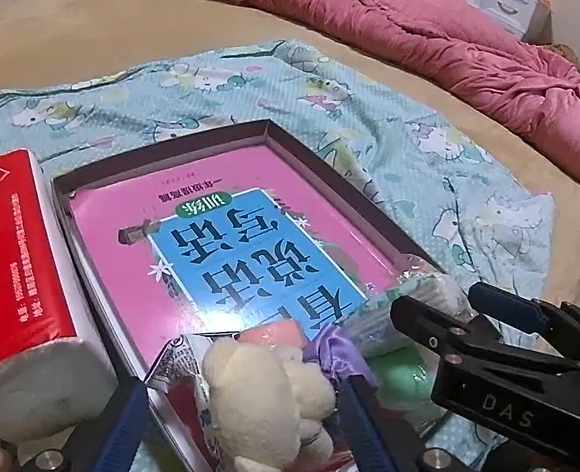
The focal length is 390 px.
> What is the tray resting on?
A light blue patterned cloth
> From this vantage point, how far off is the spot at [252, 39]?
680 mm
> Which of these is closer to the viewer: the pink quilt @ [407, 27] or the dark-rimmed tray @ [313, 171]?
the dark-rimmed tray
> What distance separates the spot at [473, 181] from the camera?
433 mm
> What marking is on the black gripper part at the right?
It has the letters "DAS" printed on it.
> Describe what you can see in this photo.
A dark-rimmed tray with a pink and blue printed base holds a cream plush toy and several small items, including something purple and something green. A red box is on the left, and black gripper parts reach in from the right and bottom. Patterned light blue fabric lies around the tray, with pink quilted fabric at the top right.
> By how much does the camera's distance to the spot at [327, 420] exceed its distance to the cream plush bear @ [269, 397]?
22 mm
